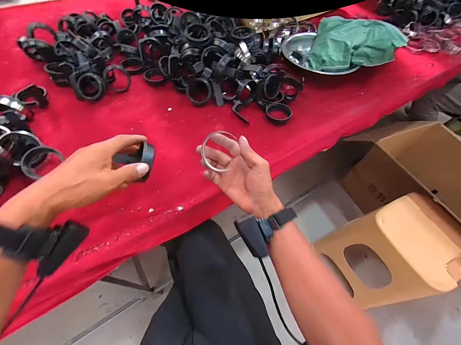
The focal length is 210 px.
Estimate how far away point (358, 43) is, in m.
0.62
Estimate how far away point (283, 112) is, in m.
0.57
